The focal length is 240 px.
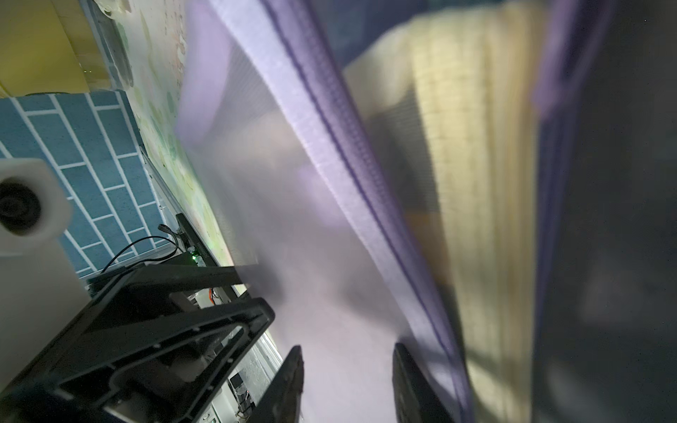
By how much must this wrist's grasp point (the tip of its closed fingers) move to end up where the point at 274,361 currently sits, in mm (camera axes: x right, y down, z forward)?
(-88, 125, 219)

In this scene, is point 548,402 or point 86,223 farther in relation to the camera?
point 86,223

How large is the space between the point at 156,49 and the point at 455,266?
28.4 cm

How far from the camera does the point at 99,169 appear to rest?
48.3cm

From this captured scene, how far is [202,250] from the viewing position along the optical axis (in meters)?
0.377

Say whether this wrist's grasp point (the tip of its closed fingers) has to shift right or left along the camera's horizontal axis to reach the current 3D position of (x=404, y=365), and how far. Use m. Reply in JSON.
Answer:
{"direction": "right", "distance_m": 0.021}

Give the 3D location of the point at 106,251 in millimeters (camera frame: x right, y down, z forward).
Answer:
(-569, 74, 574)

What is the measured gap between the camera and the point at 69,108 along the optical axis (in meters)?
0.408

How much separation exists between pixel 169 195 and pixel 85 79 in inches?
7.71

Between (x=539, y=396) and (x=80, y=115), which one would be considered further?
(x=80, y=115)

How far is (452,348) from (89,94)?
24.96 inches

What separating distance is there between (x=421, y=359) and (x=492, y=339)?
3.0 centimetres

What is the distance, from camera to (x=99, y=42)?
0.933ft

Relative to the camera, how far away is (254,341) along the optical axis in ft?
0.537

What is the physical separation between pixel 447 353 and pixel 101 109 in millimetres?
641

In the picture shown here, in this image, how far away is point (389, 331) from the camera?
0.100 m

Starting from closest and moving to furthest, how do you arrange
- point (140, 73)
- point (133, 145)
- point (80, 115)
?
1. point (140, 73)
2. point (80, 115)
3. point (133, 145)

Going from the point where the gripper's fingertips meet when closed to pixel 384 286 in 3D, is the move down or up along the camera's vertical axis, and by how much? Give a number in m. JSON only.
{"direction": "up", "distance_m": 0.026}

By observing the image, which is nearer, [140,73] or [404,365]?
[404,365]

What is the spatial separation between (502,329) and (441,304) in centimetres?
1.7

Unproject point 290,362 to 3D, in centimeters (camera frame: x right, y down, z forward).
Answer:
(-1.8, 4.6, 8.2)

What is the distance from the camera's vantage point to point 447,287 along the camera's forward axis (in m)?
0.075

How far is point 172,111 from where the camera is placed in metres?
0.241

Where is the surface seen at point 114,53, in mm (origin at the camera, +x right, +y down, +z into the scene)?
(-282, -193, 296)

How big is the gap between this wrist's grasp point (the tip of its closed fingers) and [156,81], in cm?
30.4

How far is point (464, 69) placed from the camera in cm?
4.9

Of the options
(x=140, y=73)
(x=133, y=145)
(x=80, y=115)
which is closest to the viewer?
(x=140, y=73)
